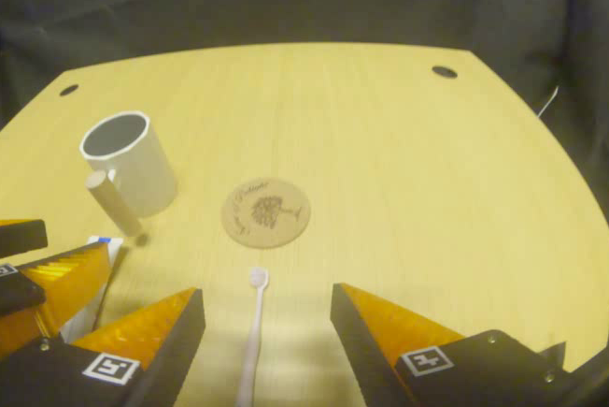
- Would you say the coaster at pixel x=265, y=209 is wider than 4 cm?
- Yes
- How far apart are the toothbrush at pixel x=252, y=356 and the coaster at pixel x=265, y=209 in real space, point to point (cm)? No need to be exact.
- 15 cm
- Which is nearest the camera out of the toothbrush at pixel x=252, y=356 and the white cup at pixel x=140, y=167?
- The toothbrush
